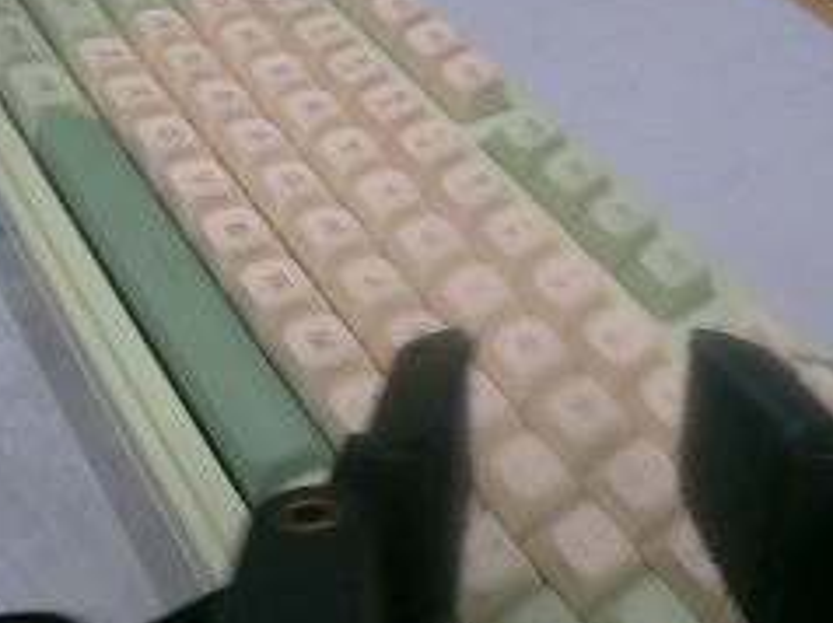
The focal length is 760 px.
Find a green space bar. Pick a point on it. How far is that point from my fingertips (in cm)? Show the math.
Where the fingertips would meet: pixel (576, 415), depth ≈ 11.2 cm
Green space bar: pixel (264, 435), depth ≈ 14.5 cm
Forward = object depth − fingertip depth = 14.5 − 11.2 = 3.3 cm
Right of the fingertips ≈ -5.7 cm
Down from the fingertips ≈ 0.6 cm
Distance = √(forward² + right² + down²) = √(3.3² + (-5.7)² + 0.6²) = 6.6 cm
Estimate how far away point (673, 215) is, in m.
0.263
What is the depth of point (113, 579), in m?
0.150
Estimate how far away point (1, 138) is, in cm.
18.8
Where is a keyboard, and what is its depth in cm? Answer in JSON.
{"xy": [288, 187], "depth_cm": 18.5}
